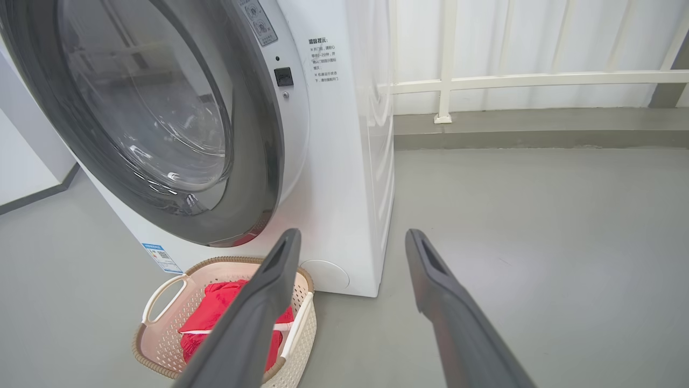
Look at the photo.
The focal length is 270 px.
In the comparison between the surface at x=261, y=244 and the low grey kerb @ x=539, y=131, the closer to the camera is the surface at x=261, y=244.
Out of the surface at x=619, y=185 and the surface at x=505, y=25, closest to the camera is the surface at x=619, y=185.
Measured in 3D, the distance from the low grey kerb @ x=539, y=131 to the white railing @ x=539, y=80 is 204 millimetres.
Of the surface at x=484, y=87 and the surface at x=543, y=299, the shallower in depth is the surface at x=543, y=299.
